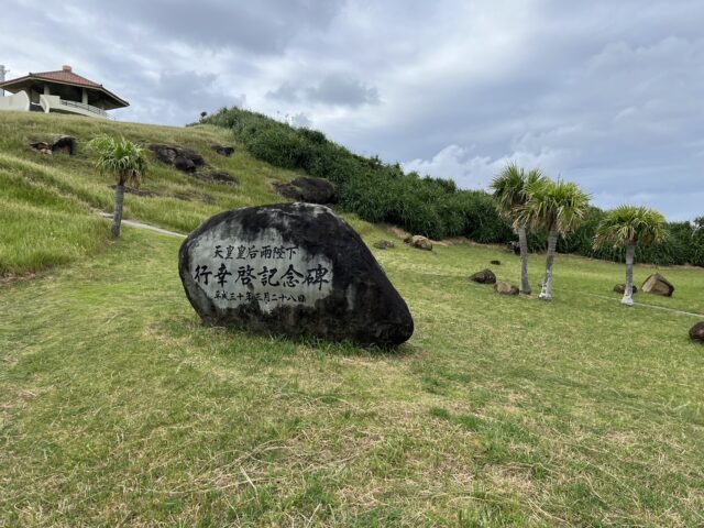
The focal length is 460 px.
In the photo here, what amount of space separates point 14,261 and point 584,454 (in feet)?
48.3

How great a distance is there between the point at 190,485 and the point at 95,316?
6914mm

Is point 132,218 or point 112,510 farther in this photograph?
point 132,218

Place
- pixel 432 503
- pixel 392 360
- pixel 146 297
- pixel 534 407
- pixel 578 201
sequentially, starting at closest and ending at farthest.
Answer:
pixel 432 503
pixel 534 407
pixel 392 360
pixel 146 297
pixel 578 201

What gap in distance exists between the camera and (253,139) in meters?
44.0

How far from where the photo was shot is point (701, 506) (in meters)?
3.94

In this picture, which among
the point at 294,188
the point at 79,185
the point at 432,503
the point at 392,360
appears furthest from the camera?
the point at 294,188

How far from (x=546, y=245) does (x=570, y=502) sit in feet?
113

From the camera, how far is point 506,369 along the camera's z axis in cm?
830

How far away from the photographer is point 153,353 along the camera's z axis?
7082 millimetres

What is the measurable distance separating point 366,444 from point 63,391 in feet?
13.7

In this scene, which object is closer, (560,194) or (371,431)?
(371,431)

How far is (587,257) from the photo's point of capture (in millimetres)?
35406

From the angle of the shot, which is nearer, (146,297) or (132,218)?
(146,297)

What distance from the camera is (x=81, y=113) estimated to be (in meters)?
46.8

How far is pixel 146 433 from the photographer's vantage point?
4.75 m

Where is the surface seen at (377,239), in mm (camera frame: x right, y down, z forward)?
(1774, -1698, 31859)

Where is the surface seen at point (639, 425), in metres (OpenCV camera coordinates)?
(3.66, 2.05, 5.91)

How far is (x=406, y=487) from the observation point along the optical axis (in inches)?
149

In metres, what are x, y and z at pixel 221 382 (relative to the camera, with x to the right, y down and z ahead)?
(-1.66, 1.51, 5.93)

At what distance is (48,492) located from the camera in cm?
395

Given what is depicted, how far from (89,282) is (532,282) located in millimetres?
18111

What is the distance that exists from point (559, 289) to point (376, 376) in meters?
15.6
